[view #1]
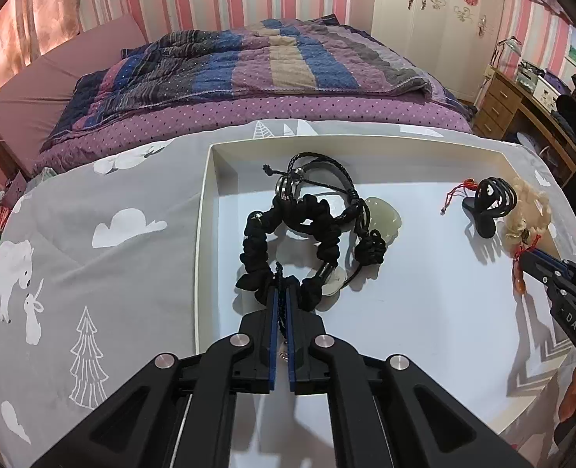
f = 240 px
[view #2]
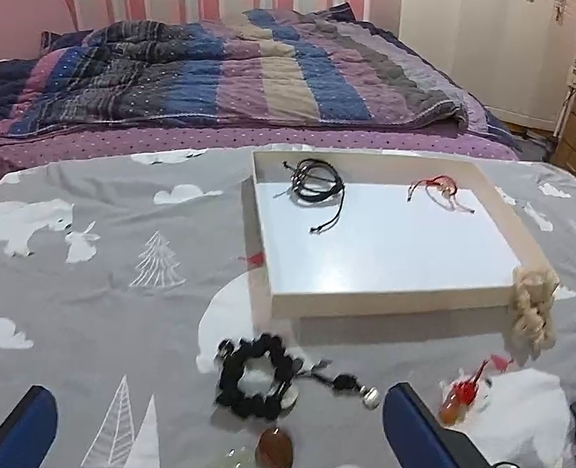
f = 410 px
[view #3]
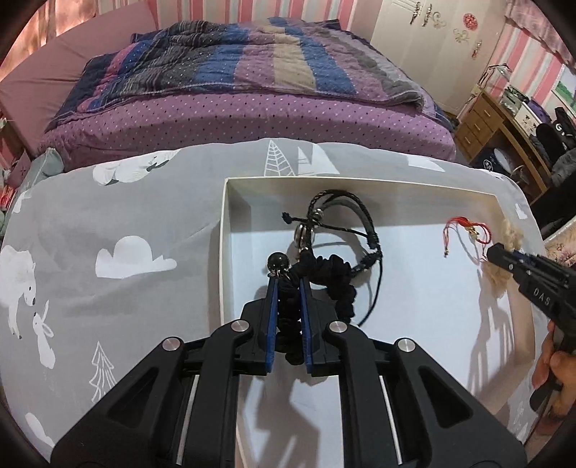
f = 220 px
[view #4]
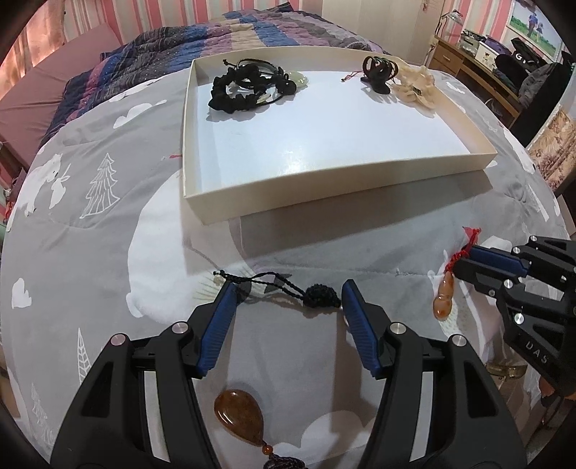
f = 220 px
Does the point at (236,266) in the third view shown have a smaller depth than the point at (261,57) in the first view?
Yes

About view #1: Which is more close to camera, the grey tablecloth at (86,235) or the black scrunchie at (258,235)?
The black scrunchie

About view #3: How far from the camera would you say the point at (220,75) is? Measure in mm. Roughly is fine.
689 mm

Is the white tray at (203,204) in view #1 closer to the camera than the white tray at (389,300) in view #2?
Yes

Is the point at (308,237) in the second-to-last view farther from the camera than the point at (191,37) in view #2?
No

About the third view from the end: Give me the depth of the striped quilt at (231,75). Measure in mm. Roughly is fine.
1444 mm

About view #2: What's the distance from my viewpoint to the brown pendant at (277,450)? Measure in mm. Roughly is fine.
253 mm

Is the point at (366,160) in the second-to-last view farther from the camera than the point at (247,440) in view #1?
Yes

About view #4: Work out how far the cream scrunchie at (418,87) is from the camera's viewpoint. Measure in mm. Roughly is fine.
230 mm

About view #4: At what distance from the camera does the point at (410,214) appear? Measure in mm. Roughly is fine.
154 mm

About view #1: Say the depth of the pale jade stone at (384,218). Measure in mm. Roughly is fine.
158 mm

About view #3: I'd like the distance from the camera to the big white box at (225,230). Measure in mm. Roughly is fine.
134 mm

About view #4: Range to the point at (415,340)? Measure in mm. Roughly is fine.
65 mm

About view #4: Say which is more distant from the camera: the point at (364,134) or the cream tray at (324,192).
The point at (364,134)

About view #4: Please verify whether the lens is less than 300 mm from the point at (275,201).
Yes

